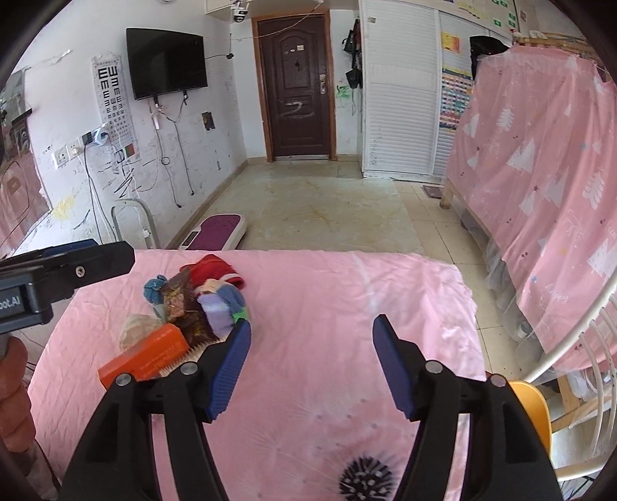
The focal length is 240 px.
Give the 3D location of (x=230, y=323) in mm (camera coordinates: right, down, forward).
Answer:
(-64, 50, 180)

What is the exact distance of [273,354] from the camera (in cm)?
19.4

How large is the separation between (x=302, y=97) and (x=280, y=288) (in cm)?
286.9

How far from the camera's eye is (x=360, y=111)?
2.108m

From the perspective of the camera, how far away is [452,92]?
155.6 centimetres

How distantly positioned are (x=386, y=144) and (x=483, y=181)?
1.173m

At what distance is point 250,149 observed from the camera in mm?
2764

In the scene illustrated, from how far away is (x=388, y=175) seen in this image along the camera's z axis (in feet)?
7.464

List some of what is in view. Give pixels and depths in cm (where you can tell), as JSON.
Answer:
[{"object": "yellow chair", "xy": [532, 401]}, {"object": "orange box", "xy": [147, 357], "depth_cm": 14.8}, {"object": "white rack", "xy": [564, 350]}]

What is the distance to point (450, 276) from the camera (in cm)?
25.1

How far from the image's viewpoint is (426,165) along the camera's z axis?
2.134 metres

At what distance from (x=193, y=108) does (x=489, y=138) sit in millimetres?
2269

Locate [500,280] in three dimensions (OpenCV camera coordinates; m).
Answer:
(1.070, 0.102, 1.003)

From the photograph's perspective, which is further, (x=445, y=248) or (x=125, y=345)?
(x=445, y=248)

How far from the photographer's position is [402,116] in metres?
1.833

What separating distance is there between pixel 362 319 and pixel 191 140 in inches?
79.90

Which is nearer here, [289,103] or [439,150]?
[439,150]

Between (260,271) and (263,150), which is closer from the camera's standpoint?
(260,271)
